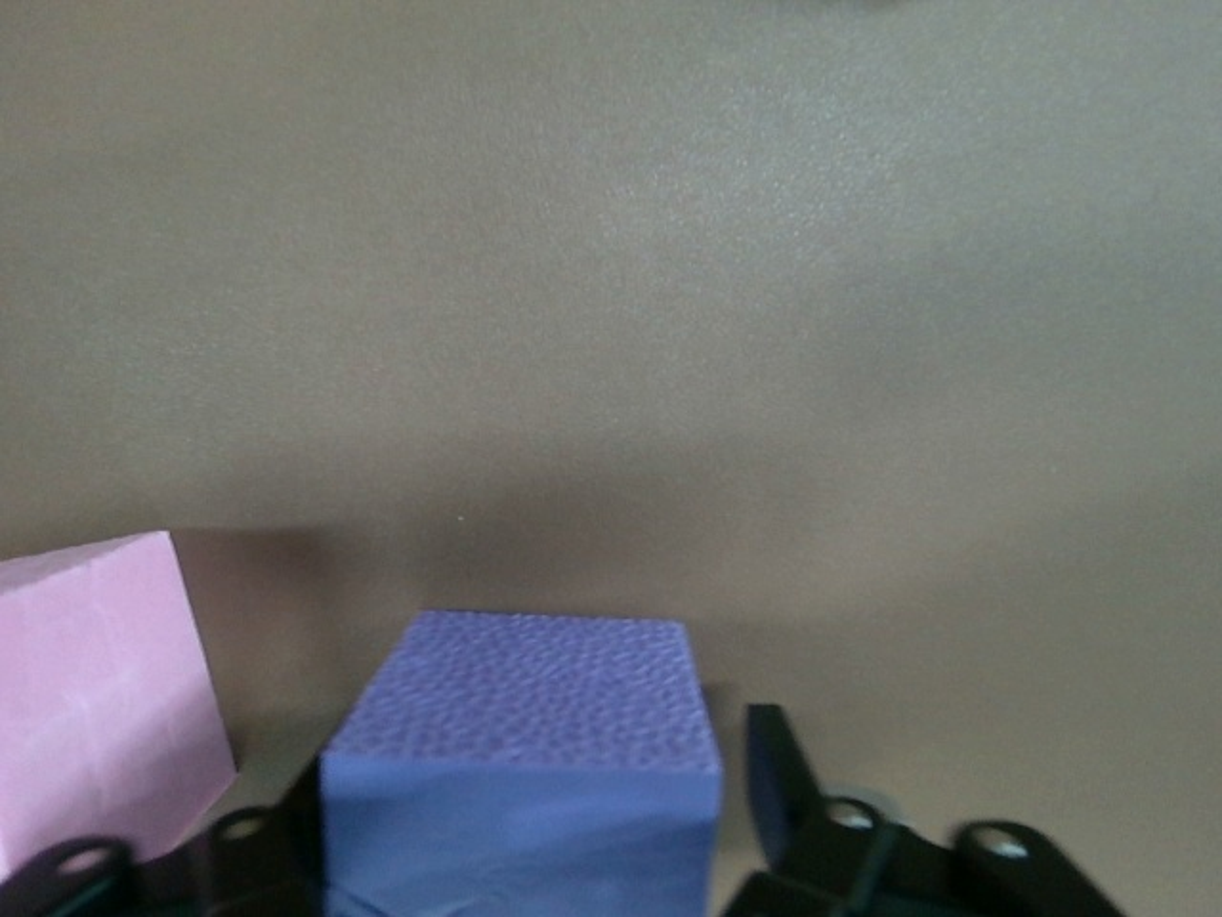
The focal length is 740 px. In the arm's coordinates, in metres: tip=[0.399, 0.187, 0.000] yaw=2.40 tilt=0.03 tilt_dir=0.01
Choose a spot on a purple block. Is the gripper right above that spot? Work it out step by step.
Purple block: pixel (522, 755)
Spot straight below the gripper: (566, 730)
Gap right in the picture: about -0.002 m
Gap up in the picture: about 0.023 m (measured parallel to the ground, though from here the point appears below the landing spot)
Picture right, in the arm's axes = (cos(yaw), sin(yaw)) = (cos(2.40), sin(2.40)) = (-0.737, 0.675)
Picture up, in the arm's axes = (-sin(yaw), cos(yaw)) = (-0.675, -0.737)
Move = gap right * picture right + gap up * picture up = -0.002 * (-0.737, 0.675) + 0.023 * (-0.675, -0.737) = (-0.014, -0.018) m
Goal = tip + move = (0.399, 0.187) + (-0.014, -0.018) = (0.385, 0.169) m
Distance to move = sqrt((-0.014)^2 + (-0.018)^2) = 0.023 m
Lined up (within 0.02 m)? 0.023 >= 0.02, so no
